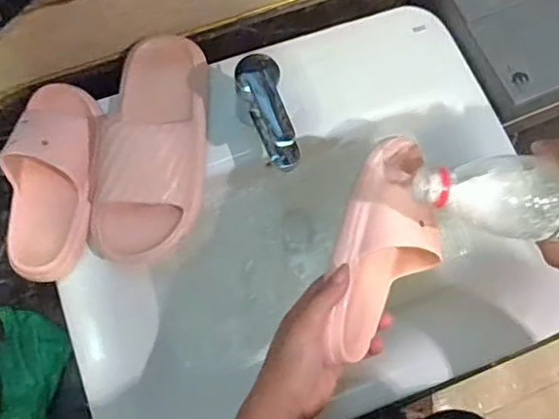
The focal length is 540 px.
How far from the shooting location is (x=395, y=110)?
0.682 metres

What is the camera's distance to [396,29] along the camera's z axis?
2.218ft

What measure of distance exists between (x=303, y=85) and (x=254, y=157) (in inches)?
4.82

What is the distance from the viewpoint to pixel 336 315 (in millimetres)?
443

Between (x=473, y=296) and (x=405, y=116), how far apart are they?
0.233m

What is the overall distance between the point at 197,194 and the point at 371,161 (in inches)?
8.12

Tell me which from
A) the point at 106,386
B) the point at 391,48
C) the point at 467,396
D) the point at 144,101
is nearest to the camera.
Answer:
the point at 106,386

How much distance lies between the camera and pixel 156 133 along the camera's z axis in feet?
1.837

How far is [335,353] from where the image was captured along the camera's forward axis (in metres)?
0.448

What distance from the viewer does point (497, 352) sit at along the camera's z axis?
1.948ft

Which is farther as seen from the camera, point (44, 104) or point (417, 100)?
point (417, 100)

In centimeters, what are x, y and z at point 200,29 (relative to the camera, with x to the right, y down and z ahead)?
(-9.9, -22.7, 67.5)

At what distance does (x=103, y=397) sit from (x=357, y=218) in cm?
32.1

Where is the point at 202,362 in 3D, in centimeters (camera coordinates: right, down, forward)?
(-8.6, 17.2, 60.2)

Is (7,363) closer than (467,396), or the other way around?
(7,363)

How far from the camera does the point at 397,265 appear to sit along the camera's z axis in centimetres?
51.3

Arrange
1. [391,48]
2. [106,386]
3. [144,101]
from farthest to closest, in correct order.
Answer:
[391,48]
[144,101]
[106,386]

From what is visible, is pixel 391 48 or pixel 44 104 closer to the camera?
pixel 44 104

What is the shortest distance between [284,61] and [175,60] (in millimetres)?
146

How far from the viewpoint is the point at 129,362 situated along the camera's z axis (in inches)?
22.90

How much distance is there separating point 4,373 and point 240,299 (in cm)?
28.3

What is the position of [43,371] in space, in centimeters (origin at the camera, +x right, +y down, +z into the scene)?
(-28.0, 19.2, 64.2)

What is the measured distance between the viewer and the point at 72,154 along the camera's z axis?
57.5 cm
